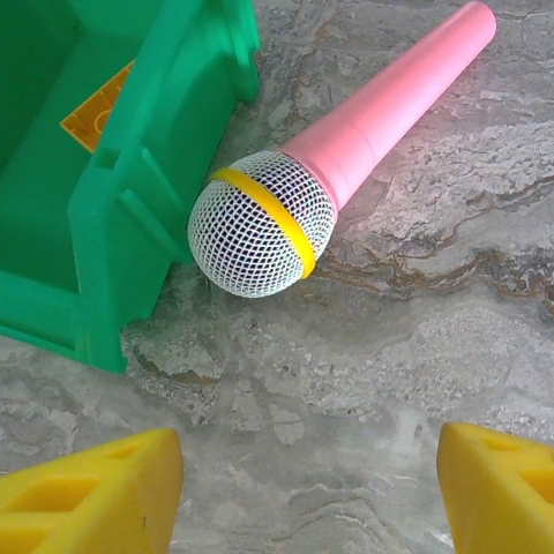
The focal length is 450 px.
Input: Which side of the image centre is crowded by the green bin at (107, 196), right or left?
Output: left
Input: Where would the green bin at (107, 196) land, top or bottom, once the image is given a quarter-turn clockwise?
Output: top
